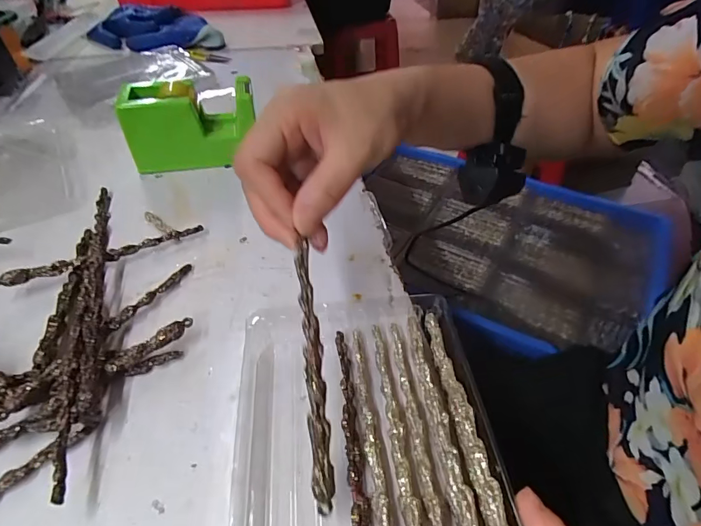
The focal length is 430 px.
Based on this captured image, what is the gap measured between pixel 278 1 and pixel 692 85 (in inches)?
32.35

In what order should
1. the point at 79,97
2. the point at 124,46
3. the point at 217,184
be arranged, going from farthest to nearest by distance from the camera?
the point at 124,46
the point at 79,97
the point at 217,184

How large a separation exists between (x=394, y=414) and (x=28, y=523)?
0.201 m

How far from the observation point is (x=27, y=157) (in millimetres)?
453

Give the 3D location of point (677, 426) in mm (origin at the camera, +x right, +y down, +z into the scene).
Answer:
(183, 92, 239)

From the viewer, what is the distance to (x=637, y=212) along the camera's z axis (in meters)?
0.895

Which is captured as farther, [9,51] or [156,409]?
[9,51]

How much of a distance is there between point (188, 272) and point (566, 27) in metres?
1.777

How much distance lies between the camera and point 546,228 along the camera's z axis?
2.965 ft

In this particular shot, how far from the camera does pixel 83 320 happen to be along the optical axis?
0.952 feet

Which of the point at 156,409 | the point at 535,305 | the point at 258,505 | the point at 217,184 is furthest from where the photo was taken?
the point at 535,305

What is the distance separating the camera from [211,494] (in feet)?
0.764

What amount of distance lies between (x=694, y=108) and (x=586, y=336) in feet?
1.797

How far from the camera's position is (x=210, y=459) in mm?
246

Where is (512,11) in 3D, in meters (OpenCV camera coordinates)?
(0.904, -1.402, 2.376)

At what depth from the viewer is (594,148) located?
371 millimetres

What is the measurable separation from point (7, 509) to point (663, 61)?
0.472m

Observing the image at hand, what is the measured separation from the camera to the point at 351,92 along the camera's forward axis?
9.78 inches

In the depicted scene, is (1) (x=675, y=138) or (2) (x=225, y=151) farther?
(2) (x=225, y=151)

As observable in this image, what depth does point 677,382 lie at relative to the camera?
23.3 cm

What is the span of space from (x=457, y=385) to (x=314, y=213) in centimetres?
13.4

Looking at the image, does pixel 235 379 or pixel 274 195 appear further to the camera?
pixel 235 379

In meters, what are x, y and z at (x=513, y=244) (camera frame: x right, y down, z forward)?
(0.340, -0.037, 0.887)
